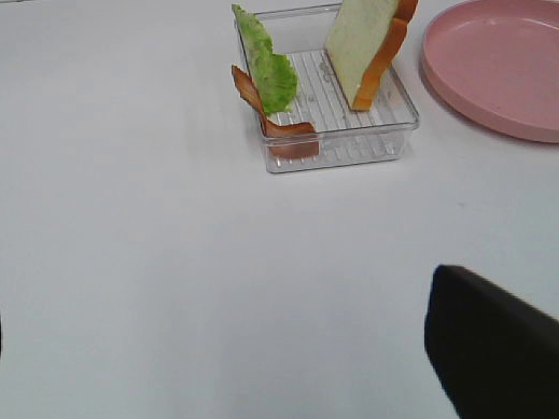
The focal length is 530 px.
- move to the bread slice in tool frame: right 6 inches, up 0 inches and forward 16 inches
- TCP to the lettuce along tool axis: 16 inches
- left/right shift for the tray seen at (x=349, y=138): right 5 inches
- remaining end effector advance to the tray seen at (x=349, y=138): 13 inches
